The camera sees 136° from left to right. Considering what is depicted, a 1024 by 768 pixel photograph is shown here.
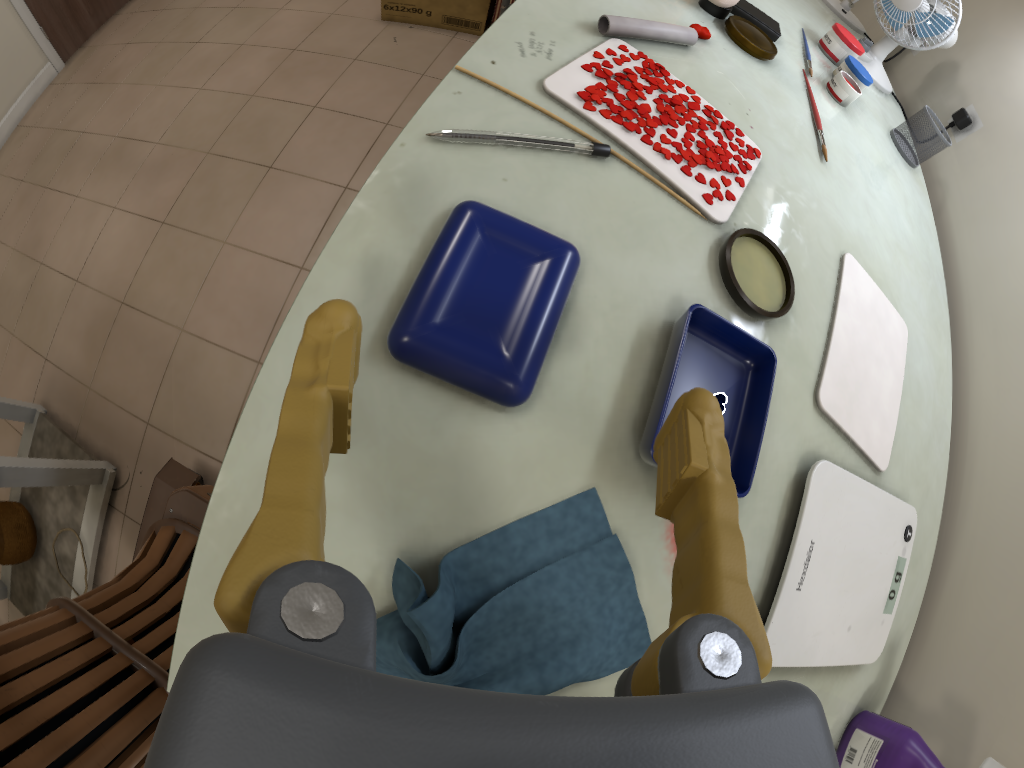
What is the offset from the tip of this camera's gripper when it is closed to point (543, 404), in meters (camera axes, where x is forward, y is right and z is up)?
(0.120, 0.016, -0.013)

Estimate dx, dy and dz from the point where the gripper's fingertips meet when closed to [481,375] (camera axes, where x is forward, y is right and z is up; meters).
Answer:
(0.101, -0.019, 0.004)

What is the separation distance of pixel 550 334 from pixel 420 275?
3.31 inches

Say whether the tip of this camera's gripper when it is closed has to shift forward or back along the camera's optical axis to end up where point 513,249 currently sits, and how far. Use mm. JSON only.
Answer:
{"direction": "forward", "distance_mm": 118}

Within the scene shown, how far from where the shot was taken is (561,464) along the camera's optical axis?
0.252 metres

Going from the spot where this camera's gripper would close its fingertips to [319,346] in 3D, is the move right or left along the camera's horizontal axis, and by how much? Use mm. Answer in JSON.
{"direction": "left", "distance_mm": 52}

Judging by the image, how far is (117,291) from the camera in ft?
2.748

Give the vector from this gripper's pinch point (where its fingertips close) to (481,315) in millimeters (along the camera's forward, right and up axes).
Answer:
(107, -20, 38)

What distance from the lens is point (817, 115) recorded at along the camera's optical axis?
385 mm

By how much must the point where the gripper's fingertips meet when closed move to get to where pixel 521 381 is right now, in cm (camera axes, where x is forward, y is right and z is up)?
(10.4, 0.3, 0.0)

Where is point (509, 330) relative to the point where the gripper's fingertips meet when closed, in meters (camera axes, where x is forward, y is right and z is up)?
(0.109, -0.004, 0.029)

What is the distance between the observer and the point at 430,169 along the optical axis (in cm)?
26.8

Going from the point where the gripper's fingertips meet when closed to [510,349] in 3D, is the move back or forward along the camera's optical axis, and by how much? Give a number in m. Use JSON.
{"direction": "forward", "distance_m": 0.105}

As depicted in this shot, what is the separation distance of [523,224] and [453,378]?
106mm

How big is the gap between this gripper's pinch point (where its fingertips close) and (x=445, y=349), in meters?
0.107

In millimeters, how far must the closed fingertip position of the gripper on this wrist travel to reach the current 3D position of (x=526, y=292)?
127

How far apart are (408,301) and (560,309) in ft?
0.297

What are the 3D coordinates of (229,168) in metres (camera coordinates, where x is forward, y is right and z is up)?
(0.958, -0.819, 0.625)

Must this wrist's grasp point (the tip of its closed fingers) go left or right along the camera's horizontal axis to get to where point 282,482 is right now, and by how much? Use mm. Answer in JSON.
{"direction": "left", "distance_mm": 43}

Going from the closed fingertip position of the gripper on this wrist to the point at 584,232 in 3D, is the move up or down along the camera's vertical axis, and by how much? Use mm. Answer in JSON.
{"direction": "up", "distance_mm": 103}
